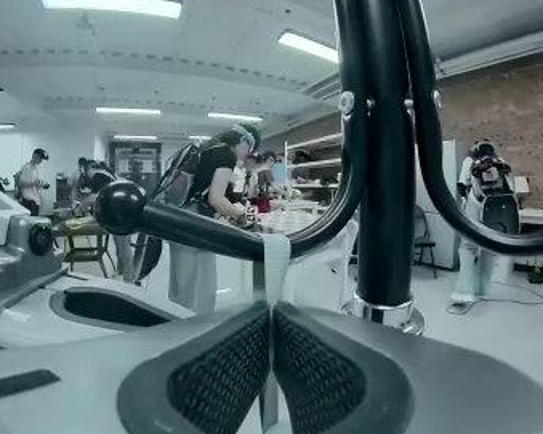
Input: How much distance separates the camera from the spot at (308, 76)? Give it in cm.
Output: Roughly 364.1 centimetres.
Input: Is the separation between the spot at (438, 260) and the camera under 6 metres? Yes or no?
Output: Yes
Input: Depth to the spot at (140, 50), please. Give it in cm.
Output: Roughly 256.7 centimetres from the viewpoint.
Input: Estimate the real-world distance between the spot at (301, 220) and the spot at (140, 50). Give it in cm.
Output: Straight line: 314.8 centimetres.
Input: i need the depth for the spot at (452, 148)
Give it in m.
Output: That's 2.232 metres.
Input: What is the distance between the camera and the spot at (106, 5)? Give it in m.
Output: Looks like 1.260 metres.
